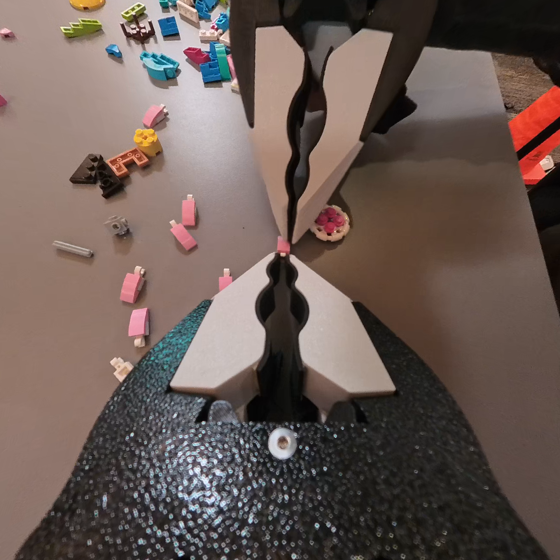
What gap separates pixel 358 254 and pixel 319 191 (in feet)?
0.188

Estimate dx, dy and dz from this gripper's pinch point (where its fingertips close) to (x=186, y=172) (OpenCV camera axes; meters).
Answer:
(-0.069, -0.065, 0.022)

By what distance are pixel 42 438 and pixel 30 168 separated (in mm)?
174

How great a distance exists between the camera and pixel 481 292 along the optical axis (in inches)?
6.28

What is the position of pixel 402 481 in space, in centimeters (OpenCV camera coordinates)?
(2.3, 3.8, 4.5)

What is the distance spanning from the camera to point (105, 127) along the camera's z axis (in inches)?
7.18

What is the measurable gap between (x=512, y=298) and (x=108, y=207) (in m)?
0.283

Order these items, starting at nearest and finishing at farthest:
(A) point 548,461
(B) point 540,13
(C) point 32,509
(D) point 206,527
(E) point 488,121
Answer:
(D) point 206,527 → (C) point 32,509 → (A) point 548,461 → (B) point 540,13 → (E) point 488,121

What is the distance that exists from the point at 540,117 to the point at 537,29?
4.015ft

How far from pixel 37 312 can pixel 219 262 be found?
106 millimetres

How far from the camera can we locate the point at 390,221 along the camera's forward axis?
174mm

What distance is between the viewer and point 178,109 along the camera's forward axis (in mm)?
194

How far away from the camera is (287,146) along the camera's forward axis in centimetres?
12.3

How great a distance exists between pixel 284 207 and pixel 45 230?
0.155 meters

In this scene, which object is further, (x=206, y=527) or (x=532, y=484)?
(x=532, y=484)

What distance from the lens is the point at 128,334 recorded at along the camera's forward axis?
12.9 centimetres

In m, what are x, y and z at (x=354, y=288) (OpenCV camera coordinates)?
(0.049, 0.006, 0.155)

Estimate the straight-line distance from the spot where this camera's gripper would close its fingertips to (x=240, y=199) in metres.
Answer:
0.055

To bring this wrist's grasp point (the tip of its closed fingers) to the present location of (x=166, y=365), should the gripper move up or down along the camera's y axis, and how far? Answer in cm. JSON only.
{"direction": "down", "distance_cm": 4.1}

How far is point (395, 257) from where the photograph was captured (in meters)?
0.164

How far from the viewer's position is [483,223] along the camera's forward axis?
0.179 m

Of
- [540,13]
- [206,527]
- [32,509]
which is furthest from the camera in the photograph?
[540,13]

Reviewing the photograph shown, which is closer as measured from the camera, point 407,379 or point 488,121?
point 407,379

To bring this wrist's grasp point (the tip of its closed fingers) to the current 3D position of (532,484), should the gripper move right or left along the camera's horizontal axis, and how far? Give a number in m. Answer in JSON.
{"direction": "right", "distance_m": 0.134}

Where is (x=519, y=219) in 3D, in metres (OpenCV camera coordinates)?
(0.186, -0.047, 0.182)

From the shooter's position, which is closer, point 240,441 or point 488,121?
point 240,441

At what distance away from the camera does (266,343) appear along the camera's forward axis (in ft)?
0.253
